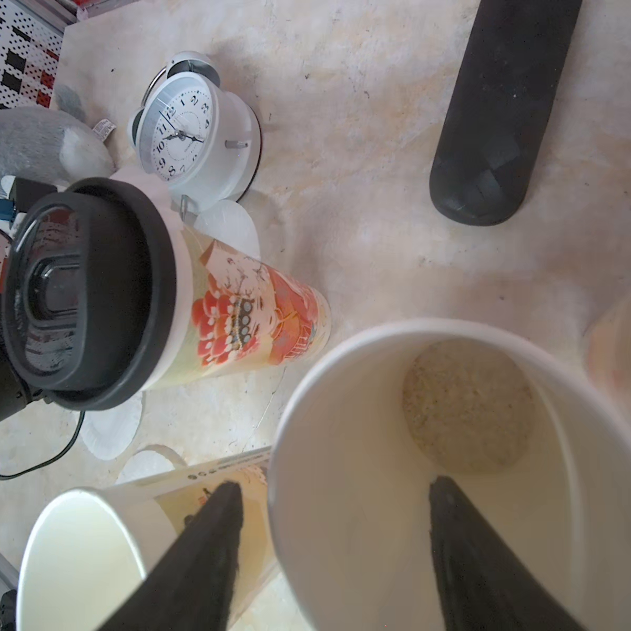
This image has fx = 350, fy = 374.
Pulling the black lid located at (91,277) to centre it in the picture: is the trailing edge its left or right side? left
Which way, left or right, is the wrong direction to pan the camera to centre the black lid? right
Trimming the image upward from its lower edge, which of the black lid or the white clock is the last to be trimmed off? the white clock
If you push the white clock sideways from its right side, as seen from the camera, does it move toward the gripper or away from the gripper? away from the gripper
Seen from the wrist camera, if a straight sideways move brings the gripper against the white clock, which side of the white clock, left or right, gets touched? right
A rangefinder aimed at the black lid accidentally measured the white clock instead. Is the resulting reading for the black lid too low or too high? too high
